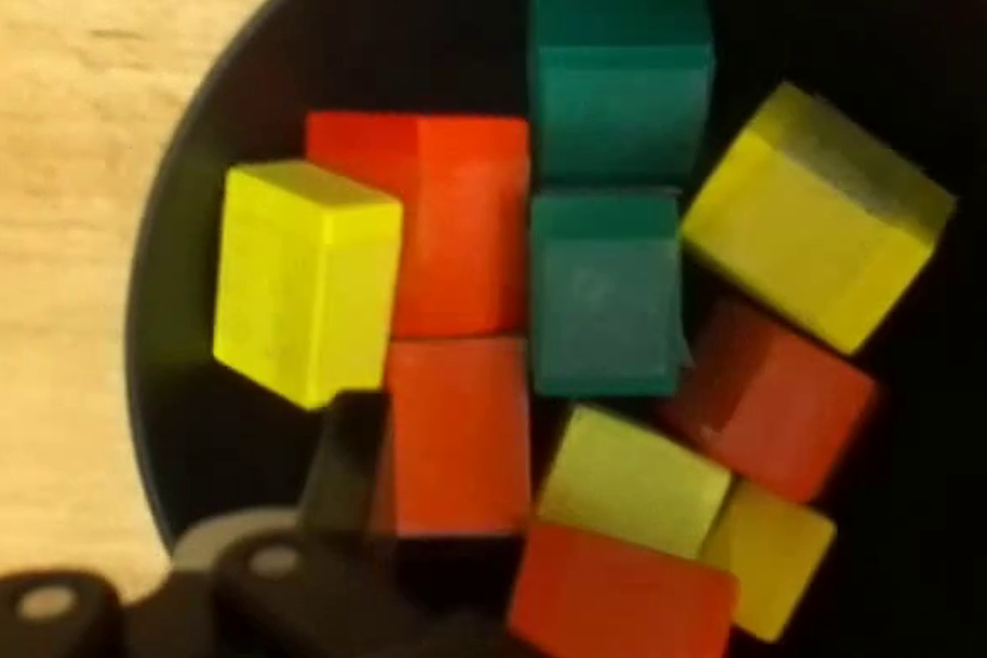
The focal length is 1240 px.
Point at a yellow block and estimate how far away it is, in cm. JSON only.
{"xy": [307, 292], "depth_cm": 21.5}
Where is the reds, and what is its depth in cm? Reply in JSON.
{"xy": [458, 409], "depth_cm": 23.5}
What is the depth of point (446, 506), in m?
0.237
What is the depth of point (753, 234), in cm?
23.1
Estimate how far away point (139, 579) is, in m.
0.283
